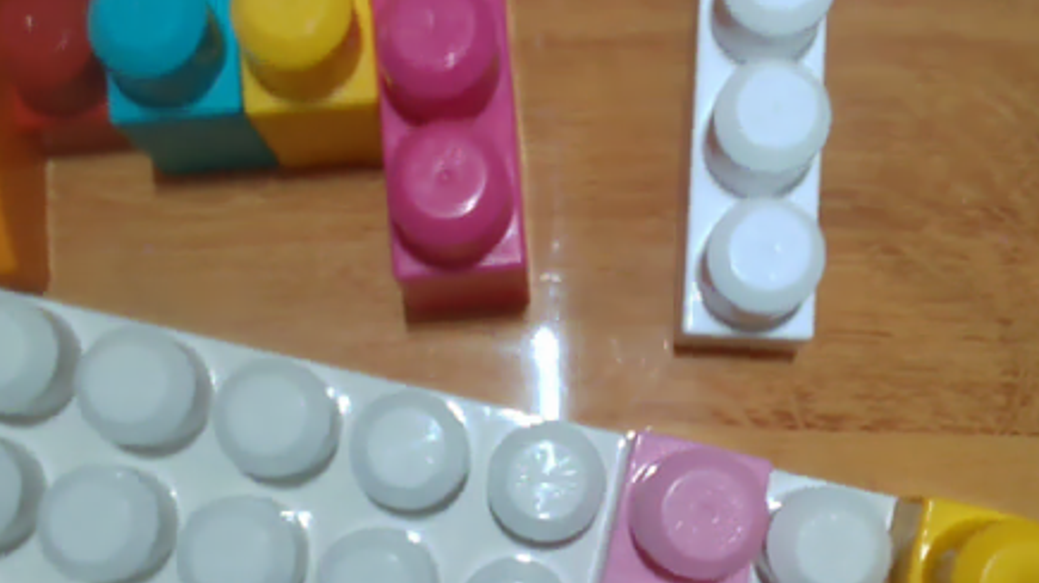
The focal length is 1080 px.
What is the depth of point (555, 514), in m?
0.24
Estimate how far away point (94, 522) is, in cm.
24.0
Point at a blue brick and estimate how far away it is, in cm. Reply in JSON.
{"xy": [161, 34], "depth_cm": 23.1}
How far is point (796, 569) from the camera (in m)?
0.23
